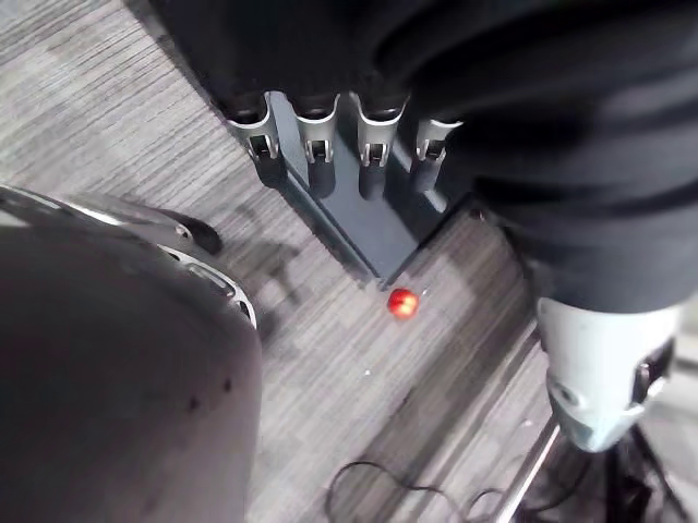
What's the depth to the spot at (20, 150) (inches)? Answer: Maybe 17.4 inches.
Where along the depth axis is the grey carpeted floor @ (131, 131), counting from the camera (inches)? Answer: The depth is 19.2 inches.
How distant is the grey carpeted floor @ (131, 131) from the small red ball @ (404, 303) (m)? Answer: I get 0.527 metres.
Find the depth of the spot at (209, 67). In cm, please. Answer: The depth is 7.7 centimetres.
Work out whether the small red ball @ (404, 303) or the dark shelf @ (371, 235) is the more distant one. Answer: Farther: the small red ball
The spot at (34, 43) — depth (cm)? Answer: Estimated at 43.9 centimetres.
